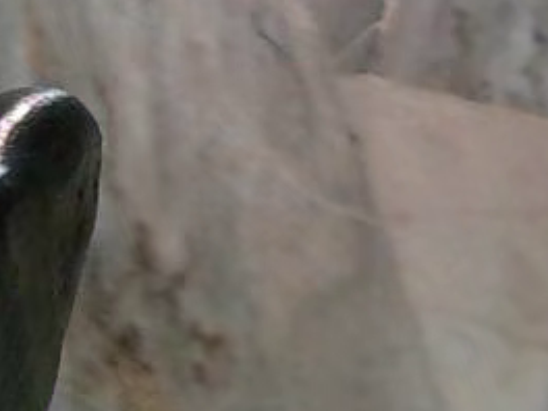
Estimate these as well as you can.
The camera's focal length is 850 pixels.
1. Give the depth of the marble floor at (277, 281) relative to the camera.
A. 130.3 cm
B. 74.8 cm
B
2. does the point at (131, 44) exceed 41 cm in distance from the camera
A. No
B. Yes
B
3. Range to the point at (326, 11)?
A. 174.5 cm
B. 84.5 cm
B
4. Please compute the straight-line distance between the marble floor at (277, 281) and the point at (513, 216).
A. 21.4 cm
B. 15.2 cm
A
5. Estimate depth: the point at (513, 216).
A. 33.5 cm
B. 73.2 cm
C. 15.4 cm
B
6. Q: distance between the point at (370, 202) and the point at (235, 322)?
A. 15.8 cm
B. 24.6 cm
A
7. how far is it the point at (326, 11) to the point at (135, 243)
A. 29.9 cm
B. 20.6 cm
A
